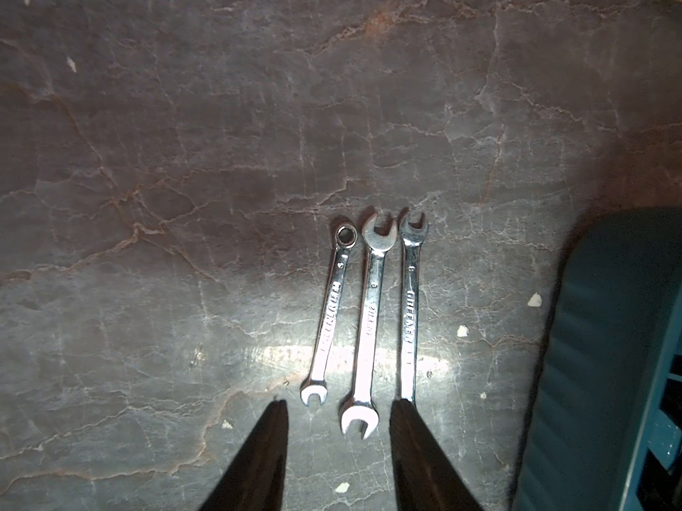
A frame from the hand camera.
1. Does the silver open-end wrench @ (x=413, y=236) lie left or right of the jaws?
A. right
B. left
A. right
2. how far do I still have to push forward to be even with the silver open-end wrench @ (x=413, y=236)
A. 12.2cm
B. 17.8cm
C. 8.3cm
C. 8.3cm
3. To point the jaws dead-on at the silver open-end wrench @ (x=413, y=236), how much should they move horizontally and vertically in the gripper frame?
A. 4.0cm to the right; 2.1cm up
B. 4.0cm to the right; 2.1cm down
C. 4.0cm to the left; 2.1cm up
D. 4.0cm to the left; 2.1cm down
A. 4.0cm to the right; 2.1cm up
